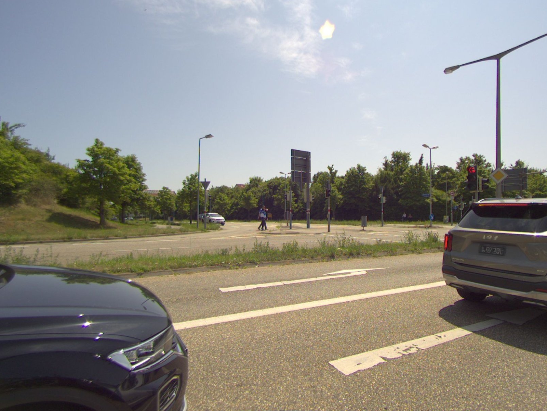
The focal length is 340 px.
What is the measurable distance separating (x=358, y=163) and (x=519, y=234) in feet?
196

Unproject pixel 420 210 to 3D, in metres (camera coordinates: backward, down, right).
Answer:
(-56.75, 0.83, 25.21)

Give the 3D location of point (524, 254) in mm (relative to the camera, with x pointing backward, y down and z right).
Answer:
(-4110, 594, 3161)

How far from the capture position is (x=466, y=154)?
65.4 meters

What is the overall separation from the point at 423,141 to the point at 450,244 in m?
29.1

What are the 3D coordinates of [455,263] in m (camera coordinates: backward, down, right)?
(-5.02, 0.84, 2.77)

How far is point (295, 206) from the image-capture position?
72011 millimetres

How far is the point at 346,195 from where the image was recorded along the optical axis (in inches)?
2403

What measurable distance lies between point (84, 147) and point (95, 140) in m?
1.19

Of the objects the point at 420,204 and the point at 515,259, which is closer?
the point at 515,259

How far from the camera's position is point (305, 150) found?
3063 centimetres

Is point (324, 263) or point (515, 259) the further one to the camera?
point (324, 263)

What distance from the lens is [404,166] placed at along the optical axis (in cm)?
5831

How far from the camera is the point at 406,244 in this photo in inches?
481

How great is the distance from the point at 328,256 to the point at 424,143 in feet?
84.8

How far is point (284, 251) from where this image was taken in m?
10.1

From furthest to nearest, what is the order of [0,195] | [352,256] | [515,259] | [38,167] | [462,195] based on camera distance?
[462,195] > [38,167] > [0,195] > [352,256] > [515,259]

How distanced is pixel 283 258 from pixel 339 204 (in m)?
55.9

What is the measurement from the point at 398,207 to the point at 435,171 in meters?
11.3

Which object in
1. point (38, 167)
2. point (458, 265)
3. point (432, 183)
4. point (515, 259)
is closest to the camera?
point (515, 259)

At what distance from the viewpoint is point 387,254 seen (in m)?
10.7

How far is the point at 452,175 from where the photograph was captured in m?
59.4

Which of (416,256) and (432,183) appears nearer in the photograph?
(416,256)
